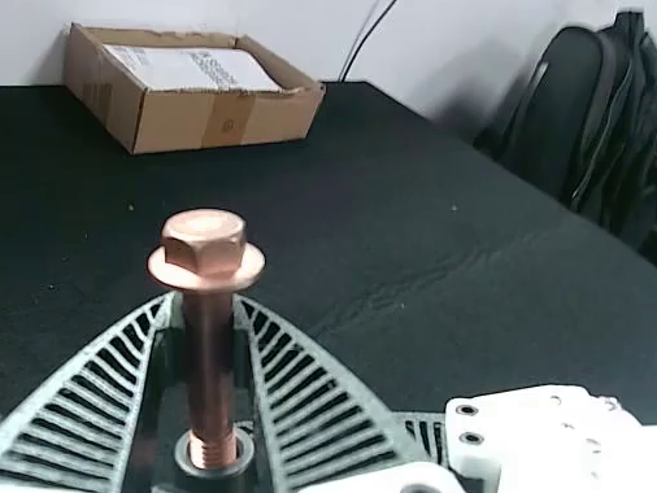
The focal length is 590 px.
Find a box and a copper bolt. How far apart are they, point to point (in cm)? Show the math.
Box: pixel (152, 121), depth ≈ 52.9 cm
Copper bolt: pixel (207, 261), depth ≈ 12.1 cm
Difference across the image ≈ 13.4 cm
Depth difference = 52.9 - 12.1 = 40.8 cm
Total distance = √(difference across the image² + depth difference²) = √(13.4² + 40.8²) = 42.9 cm
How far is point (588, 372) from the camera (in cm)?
47.6
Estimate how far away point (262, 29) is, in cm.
72.6
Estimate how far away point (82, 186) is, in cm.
47.6
